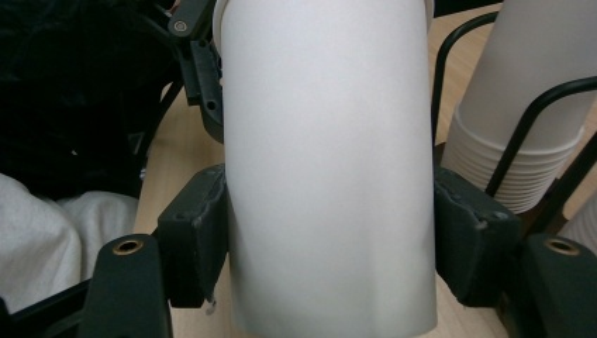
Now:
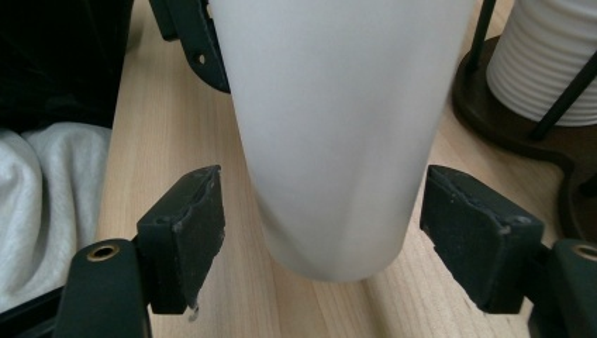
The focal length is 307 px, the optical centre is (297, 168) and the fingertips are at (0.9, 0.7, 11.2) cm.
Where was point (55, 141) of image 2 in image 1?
[90, 207]
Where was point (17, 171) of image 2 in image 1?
[64, 230]
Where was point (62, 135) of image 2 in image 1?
[95, 202]
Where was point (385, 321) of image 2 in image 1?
out of view
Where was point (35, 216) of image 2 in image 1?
[78, 269]
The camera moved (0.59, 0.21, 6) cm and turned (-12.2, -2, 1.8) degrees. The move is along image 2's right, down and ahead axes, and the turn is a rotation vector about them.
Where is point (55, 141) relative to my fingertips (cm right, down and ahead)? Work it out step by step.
Same point in image 1: (90, 207)
Lens distortion: small
Without the rotation = (90, 207) rotated by (12.2, 2, -1.8) degrees = (107, 147)
Shift in x = 107 - 55 = 52 px
Pixels from centre = 107 - 297 = -190 px
Depth = (focal length × move right - pixels from centre × move ahead) / shift = (307 × 0.59 - (-190) × 6) / 52 = (181.13 - (-1140)) / 52 = 1321.13 / 52 = 25.4 cm
Right of the camera ≈ -20.3 cm
Down from the camera ≈ -2.3 cm
Offset = (right, down, depth) - fingertips = (-20.3, -2.3, 25.4) - (0.9, 0.7, 11.2) = (-21.2, -3.0, 14.2) cm
Would closing now pinch that exact spot? no
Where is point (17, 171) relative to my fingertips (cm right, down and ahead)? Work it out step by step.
Same point in image 1: (64, 230)
Lens distortion: small
Without the rotation = (64, 230) rotated by (12.2, 2, -1.8) degrees = (86, 170)
Shift in x = 86 - 17 = 69 px
Pixels from centre = 86 - 297 = -211 px
Depth = (focal length × move right - pixels from centre × move ahead) / shift = (307 × 0.59 - (-211) × 6) / 69 = (181.13 - (-1266)) / 69 = 1447.13 / 69 = 21.0 cm
Right of the camera ≈ -19.4 cm
Down from the camera ≈ 0.2 cm
Offset = (right, down, depth) - fingertips = (-19.4, 0.2, 21.0) - (0.9, 0.7, 11.2) = (-20.3, -0.5, 9.8) cm
Would closing now pinch that exact spot? no
